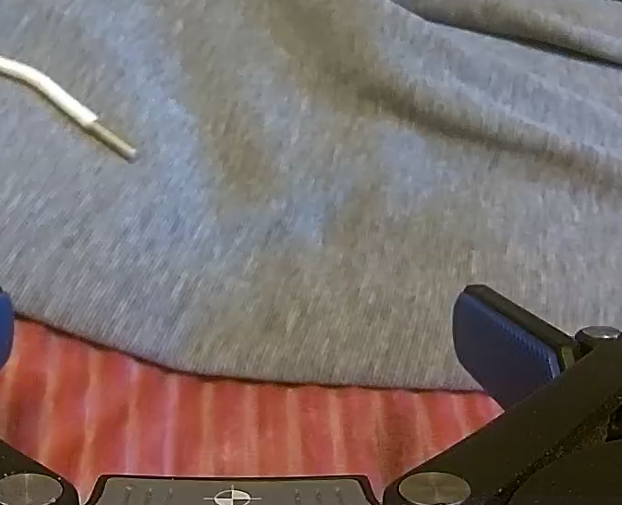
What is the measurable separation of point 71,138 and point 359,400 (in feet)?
0.426

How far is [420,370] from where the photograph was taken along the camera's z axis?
0.202 meters

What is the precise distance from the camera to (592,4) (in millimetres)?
332

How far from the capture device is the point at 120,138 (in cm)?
23.1

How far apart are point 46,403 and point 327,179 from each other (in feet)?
0.394

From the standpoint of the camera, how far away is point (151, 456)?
17.7 centimetres

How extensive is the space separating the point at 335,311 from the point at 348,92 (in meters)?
0.098

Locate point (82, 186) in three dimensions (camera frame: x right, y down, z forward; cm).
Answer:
(-7.4, -2.1, 21.7)

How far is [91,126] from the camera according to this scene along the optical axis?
0.747 feet

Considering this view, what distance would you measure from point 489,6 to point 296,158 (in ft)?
0.468

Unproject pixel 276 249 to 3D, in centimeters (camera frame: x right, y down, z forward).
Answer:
(-1.1, -0.1, 22.1)

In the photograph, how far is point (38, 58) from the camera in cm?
24.3

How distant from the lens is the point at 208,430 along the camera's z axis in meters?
0.185

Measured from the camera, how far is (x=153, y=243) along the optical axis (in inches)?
8.35

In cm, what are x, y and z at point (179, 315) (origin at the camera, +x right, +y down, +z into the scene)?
(-3.8, 1.9, 20.1)

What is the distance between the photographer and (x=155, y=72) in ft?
0.830

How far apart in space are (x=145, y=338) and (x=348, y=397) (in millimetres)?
61

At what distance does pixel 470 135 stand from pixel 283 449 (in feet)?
0.459
